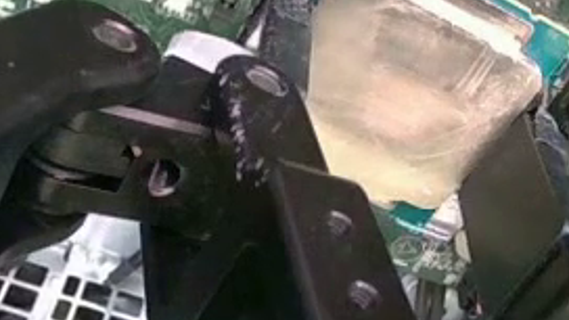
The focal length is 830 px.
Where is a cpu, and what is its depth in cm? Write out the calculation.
Pixel: (415, 76)
Opposite edges: (310, 27), (496, 133)
Apparent span = √((496 - 310)² + (133 - 27)²) = 214 px
Physical span ≈ 3.9 cm
Distance = focal length · physical span / apparent span = 830 · 3.9 / 214 = 15.1 cm
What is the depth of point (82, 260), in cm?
33.4
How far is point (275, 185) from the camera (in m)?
0.088
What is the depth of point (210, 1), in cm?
24.8
